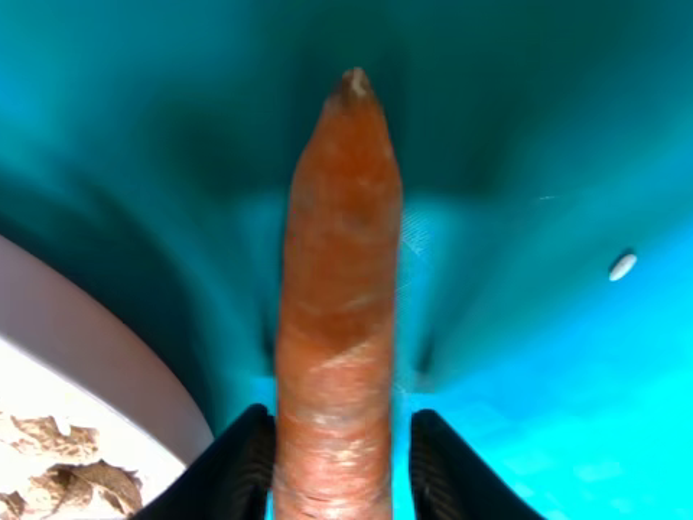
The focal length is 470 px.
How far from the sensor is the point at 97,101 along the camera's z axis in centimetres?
6.0

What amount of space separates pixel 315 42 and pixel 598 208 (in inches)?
1.75

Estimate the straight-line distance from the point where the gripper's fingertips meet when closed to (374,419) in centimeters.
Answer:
2.0

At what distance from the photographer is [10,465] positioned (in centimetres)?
10.3

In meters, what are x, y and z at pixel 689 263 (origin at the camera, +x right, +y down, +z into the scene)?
(0.052, 0.001, 0.071)

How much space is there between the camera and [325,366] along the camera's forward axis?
2.78 inches

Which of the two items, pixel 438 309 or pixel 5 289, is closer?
pixel 5 289

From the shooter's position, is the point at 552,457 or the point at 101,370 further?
the point at 552,457

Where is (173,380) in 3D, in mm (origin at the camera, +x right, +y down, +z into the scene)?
(-33, 23, 88)

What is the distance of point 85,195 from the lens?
0.230ft

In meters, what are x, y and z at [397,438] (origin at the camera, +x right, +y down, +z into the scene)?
(0.012, 0.041, 0.107)

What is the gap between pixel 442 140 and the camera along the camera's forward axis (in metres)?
0.061

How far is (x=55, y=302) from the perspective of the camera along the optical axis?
2.62 inches

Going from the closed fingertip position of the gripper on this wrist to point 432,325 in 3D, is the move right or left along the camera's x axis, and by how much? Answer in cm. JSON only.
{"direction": "right", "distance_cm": 1.7}

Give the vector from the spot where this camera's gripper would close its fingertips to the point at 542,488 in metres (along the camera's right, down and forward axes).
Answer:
(0.053, 0.026, 0.027)

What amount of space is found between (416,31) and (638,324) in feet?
0.205

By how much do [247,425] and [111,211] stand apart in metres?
0.042

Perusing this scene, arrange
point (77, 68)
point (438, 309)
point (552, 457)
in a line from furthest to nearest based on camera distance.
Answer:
point (552, 457), point (438, 309), point (77, 68)

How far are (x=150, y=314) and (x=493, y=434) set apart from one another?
78 mm

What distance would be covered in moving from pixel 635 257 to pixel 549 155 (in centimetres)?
2.4

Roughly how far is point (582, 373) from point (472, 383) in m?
0.021

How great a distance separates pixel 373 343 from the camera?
0.071 meters

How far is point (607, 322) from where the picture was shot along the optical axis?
3.17 inches

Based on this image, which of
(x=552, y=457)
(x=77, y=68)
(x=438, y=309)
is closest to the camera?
(x=77, y=68)

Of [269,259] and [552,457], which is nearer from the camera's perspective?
[269,259]

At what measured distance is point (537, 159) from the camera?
61 mm

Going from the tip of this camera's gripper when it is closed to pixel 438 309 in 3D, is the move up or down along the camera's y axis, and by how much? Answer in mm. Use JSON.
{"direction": "up", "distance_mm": 25}
